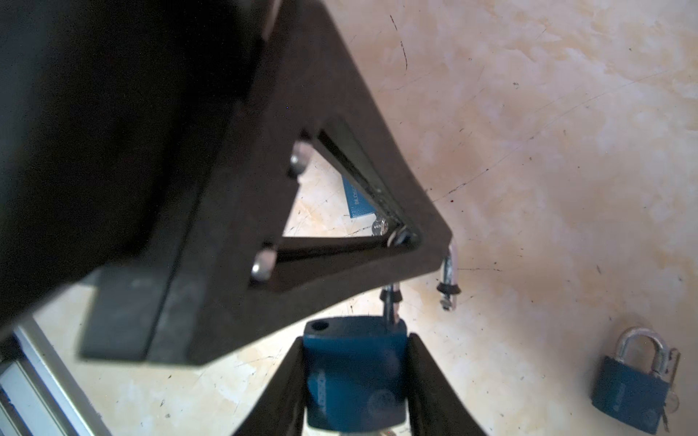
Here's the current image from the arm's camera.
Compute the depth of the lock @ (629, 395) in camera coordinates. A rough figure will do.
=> In this image, the depth of the lock @ (629, 395) is roughly 0.16 m.
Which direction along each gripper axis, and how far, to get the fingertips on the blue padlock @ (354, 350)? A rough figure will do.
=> The three-part move needed to put the fingertips on the blue padlock @ (354, 350) is 0.00 m to the right, 0.01 m up and 0.01 m back.
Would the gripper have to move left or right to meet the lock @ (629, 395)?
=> The side of the gripper that the lock @ (629, 395) is on is the right.
